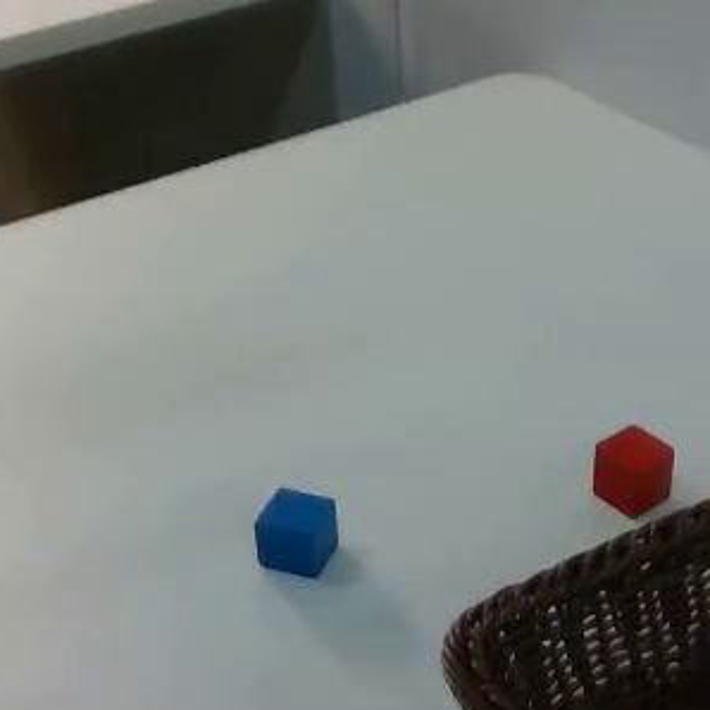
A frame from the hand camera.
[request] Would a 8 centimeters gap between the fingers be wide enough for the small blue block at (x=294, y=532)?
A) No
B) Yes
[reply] B
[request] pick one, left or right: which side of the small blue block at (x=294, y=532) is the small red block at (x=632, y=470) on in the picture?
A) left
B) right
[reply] B
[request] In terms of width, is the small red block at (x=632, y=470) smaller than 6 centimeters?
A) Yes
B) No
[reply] A
